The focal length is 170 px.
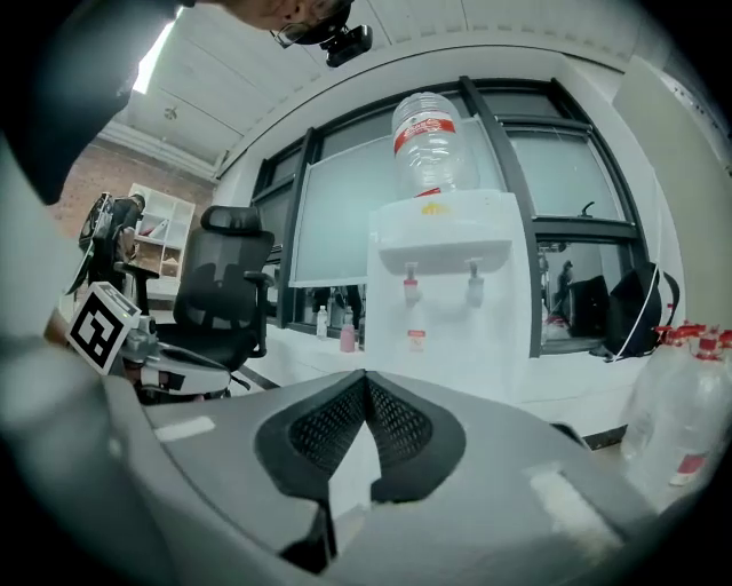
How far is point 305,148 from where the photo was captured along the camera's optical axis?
1.45 m

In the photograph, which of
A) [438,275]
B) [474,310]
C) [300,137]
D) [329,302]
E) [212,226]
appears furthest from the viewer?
[300,137]

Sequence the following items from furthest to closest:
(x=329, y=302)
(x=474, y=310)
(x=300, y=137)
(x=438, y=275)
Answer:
(x=300, y=137) → (x=329, y=302) → (x=438, y=275) → (x=474, y=310)

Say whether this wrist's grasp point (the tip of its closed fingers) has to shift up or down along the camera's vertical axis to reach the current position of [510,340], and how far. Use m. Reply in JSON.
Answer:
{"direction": "down", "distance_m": 0.032}

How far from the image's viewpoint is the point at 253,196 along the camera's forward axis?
5.965 feet

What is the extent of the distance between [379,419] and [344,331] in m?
0.80

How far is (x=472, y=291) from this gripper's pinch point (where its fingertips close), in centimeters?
22.9

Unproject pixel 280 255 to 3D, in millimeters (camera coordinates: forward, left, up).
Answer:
(1431, 765, 292)

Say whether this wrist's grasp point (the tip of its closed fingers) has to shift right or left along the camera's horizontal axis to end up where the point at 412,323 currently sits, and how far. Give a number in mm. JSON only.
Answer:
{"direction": "right", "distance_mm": 96}

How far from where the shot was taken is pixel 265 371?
3.273 ft

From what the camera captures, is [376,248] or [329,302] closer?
[376,248]

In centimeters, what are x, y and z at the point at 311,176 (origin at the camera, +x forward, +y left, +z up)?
(147.6, 53.9, 108.9)

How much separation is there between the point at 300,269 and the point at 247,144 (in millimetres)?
2085

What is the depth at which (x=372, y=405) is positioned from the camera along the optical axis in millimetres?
90

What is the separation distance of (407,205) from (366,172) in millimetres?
1140

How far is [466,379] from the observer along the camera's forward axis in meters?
0.27

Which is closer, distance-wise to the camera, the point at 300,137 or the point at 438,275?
the point at 438,275

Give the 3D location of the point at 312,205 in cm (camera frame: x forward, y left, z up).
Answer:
(140.8, 47.9, 73.5)

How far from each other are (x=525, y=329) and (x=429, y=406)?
0.27 metres

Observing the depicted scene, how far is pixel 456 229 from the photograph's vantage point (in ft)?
0.89

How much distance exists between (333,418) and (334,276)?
1201 mm

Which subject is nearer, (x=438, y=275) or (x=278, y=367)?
(x=438, y=275)

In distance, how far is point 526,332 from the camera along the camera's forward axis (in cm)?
21.4

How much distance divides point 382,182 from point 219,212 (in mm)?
1070

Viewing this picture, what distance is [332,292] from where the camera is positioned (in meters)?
1.27

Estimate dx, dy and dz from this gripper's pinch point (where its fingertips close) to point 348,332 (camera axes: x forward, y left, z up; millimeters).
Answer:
(746, 88, -167)

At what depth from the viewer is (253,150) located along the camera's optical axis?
66.96 inches
